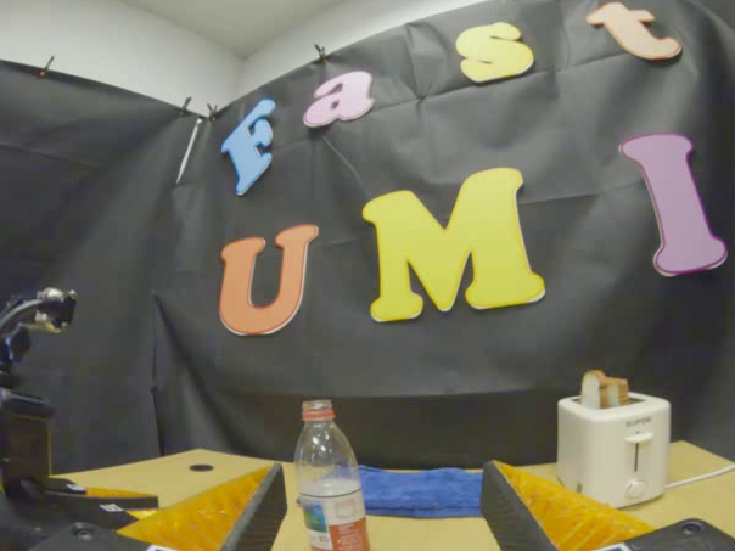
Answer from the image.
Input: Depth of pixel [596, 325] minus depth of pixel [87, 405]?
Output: -27.4 centimetres
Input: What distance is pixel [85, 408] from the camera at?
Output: 88.1 centimetres
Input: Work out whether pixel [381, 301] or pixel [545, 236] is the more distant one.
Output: Pixel [381, 301]
